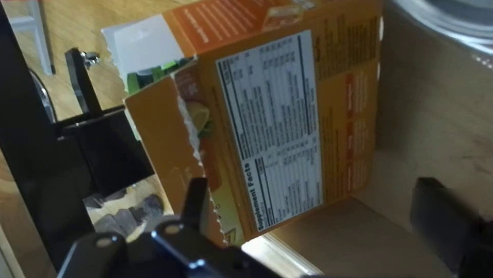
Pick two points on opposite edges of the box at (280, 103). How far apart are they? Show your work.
Physical size ≈ 13.3 cm
Edge pixels: (144, 145), (376, 74)
Apparent size = sqrt((376 - 144)^2 + (145 - 74)^2) = 243 px
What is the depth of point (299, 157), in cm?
22.6
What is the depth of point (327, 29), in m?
0.185
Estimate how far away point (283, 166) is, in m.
0.225
